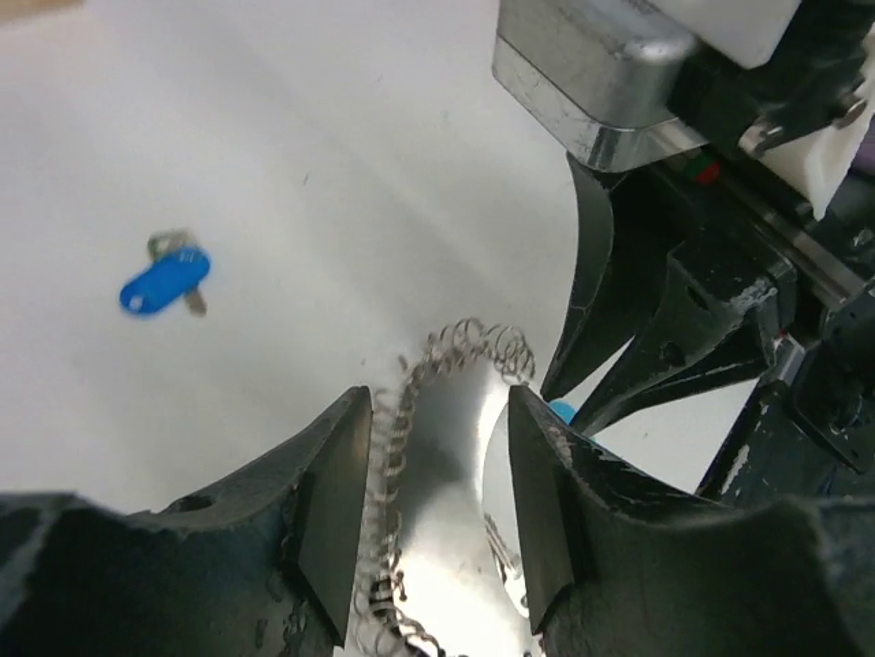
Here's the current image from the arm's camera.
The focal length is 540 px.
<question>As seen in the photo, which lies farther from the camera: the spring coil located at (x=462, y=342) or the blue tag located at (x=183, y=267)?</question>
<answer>The farther one is the spring coil.</answer>
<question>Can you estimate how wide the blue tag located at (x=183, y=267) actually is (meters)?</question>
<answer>0.021 m</answer>
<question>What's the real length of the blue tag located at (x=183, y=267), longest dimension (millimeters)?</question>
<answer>Roughly 47 mm.</answer>
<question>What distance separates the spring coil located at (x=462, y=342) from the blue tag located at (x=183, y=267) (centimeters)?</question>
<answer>15.7 cm or so.</answer>
